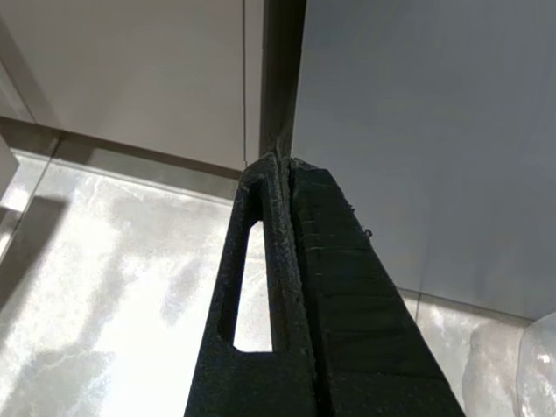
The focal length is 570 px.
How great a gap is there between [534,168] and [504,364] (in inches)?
14.24

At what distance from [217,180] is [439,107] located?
51.0 centimetres

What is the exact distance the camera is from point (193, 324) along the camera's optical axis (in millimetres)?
772

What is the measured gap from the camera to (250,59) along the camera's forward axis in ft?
1.822

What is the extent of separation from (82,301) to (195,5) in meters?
0.471

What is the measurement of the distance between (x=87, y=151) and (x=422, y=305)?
57.3 centimetres

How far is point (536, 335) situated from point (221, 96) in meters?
0.468

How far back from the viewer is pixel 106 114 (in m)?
0.736

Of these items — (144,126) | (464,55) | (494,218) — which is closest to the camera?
(464,55)

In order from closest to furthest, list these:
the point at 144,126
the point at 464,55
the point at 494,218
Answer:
the point at 464,55, the point at 494,218, the point at 144,126

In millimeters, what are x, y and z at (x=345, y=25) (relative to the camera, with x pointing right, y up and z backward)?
(43, 117, -363)

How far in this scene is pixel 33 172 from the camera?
89.8 cm

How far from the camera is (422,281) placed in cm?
69.0

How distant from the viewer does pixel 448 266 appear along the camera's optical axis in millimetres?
631

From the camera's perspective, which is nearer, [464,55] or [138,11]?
[464,55]

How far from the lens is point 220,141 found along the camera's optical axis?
71.7 centimetres

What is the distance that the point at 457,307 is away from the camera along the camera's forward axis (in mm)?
741

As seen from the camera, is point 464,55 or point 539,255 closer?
point 464,55

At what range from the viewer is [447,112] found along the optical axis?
1.341ft

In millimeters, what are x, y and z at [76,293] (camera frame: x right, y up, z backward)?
(-290, -123, -799)

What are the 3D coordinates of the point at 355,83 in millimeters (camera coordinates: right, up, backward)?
(55, 90, -409)

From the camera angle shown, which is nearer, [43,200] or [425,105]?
[425,105]

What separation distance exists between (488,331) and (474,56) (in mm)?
467
